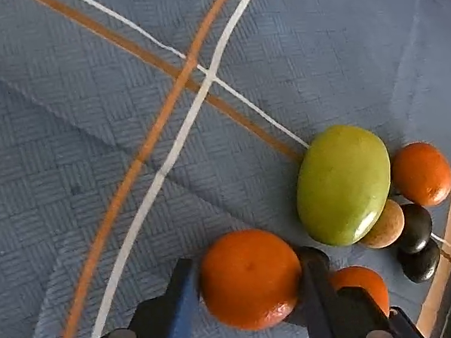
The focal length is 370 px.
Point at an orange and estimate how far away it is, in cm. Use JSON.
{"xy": [251, 270], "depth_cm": 11.7}
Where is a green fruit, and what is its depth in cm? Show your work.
Pixel: (344, 171)
Opposite edges: (337, 245), (350, 126)
Apparent size = sqrt((350 - 337)**2 + (245 - 126)**2) = 120 px
Real size ~ 4.8 cm
Depth = focal length * real size / apparent size = 370 * 4.8 / 120 = 14.8 cm
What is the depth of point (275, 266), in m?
0.12
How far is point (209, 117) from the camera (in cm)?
14.0
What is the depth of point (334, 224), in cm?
14.0
